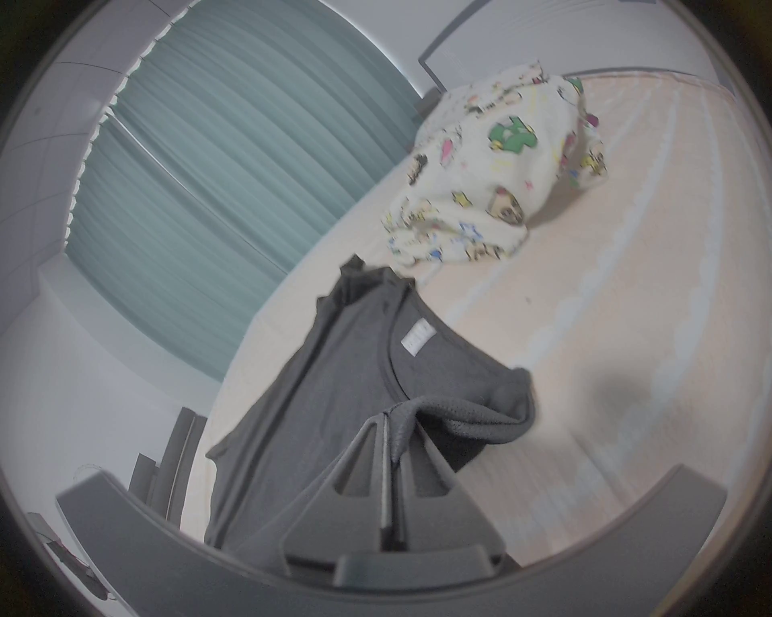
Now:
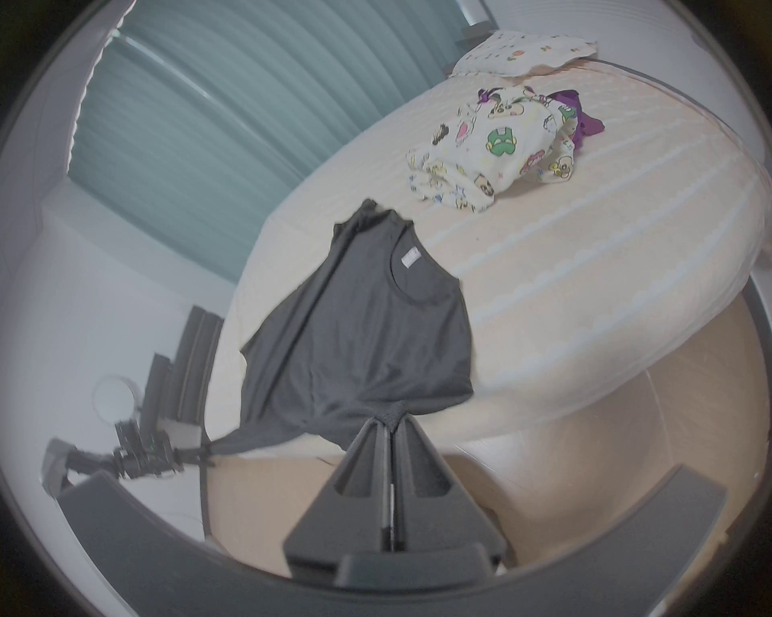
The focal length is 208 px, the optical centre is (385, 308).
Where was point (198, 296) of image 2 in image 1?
[188, 397]
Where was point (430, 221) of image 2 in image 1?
[434, 289]
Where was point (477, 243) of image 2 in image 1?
[531, 308]
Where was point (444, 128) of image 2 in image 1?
[420, 159]
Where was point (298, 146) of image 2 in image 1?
[280, 241]
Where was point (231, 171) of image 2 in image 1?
[217, 268]
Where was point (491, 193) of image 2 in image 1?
[520, 219]
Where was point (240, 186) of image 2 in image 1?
[227, 284]
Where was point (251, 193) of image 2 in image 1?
[238, 290]
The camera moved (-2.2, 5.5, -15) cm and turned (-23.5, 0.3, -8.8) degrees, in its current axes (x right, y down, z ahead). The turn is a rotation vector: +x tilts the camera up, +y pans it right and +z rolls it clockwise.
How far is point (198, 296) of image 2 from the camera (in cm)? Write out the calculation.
Match in image 1: (188, 397)
Lens distortion: too large to triangulate
Estimated depth ≈ 192.1 cm
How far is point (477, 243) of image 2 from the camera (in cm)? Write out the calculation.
Match in image 1: (531, 308)
Lens distortion: too large to triangulate
Estimated depth ≈ 27.8 cm
